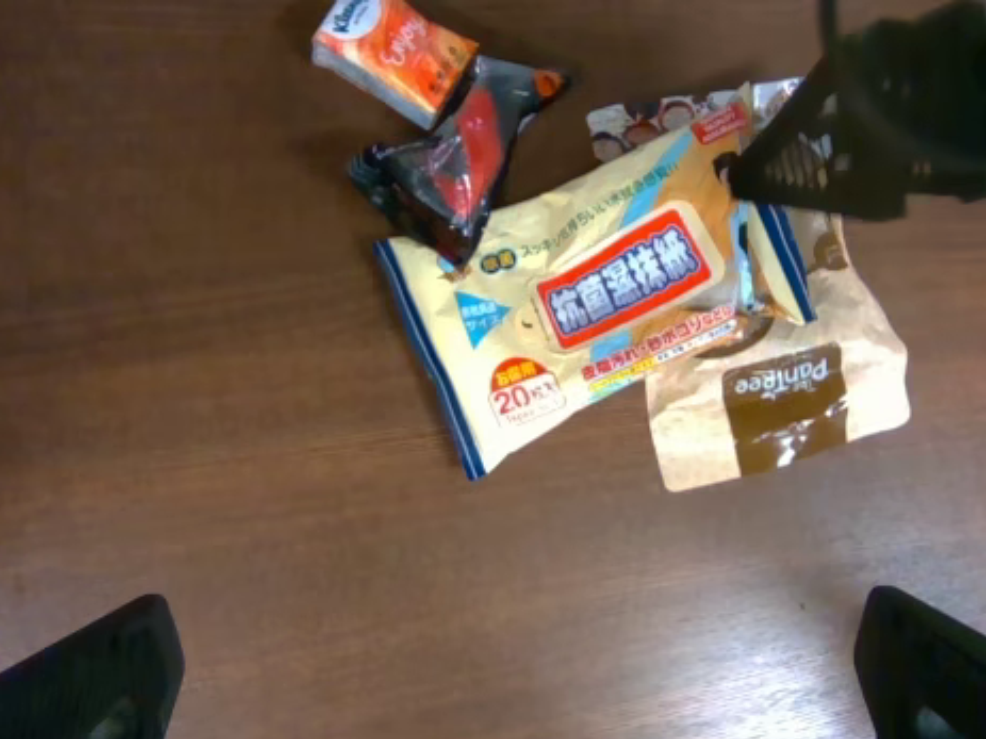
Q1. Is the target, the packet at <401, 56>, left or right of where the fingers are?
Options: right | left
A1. left

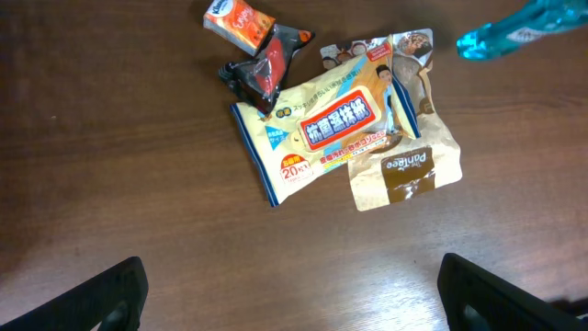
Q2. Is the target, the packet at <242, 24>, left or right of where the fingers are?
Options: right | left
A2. left

